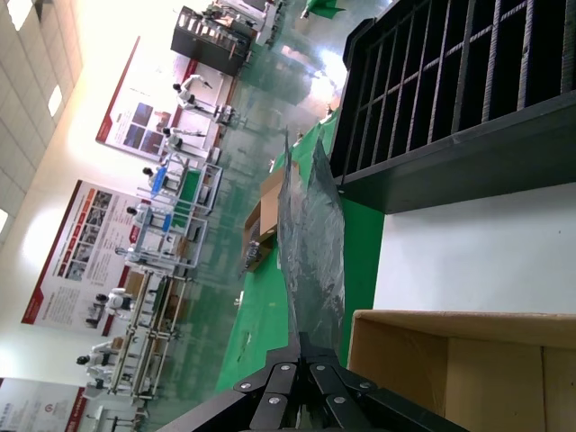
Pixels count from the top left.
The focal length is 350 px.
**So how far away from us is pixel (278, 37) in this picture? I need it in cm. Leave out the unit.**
561

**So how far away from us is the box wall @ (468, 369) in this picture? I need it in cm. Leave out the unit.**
44

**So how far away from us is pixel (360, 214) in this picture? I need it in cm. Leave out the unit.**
99

